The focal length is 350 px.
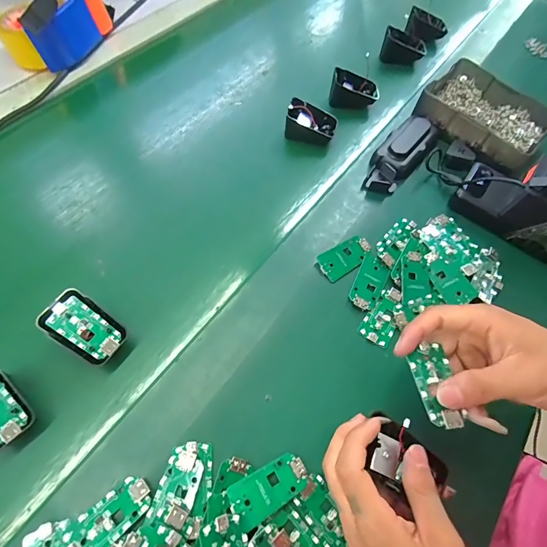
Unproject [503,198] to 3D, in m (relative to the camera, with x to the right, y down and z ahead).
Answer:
(0.257, -0.084, 0.391)

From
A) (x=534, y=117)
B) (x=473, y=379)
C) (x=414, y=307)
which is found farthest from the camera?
(x=534, y=117)

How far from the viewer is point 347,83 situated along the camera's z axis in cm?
50.8

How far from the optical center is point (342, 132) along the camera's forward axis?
496 mm

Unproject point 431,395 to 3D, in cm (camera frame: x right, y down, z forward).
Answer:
(11.7, 9.0, 25.9)

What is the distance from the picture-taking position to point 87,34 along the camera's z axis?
1.746ft

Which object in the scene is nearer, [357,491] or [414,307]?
[357,491]

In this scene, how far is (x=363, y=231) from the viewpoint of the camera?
406 mm

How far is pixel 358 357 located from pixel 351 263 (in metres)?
0.10

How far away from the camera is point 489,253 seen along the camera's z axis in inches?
15.30

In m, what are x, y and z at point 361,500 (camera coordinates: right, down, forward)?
(0.056, 0.143, 0.221)

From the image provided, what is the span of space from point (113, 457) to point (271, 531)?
13.8cm

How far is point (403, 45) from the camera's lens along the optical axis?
55.4 cm

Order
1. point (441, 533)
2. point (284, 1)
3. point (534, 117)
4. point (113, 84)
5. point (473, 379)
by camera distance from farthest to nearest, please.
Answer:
point (284, 1)
point (113, 84)
point (534, 117)
point (473, 379)
point (441, 533)

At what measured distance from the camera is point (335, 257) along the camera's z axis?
0.38m

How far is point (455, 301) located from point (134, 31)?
68.2cm

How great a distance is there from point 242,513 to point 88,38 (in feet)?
2.16

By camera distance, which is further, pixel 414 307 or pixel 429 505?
pixel 414 307

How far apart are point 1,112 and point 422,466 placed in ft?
2.07

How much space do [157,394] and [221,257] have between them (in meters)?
0.26

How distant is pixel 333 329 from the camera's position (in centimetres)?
35.6

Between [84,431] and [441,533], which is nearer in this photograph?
[441,533]

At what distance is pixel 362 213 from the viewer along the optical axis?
41.8 centimetres
